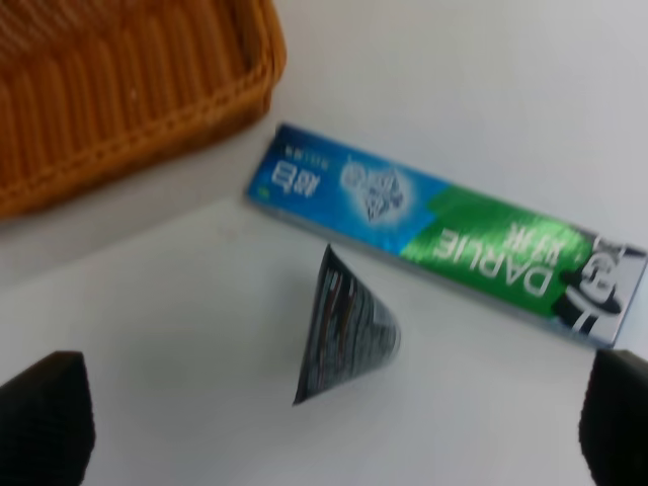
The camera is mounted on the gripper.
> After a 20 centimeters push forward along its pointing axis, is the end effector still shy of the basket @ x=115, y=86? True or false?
True.
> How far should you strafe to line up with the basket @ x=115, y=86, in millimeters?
Left 152 millimeters.
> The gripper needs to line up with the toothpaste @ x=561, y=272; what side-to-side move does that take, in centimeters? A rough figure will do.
Right 13 centimeters.
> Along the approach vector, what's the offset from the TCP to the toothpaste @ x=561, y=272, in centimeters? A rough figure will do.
20 centimeters.
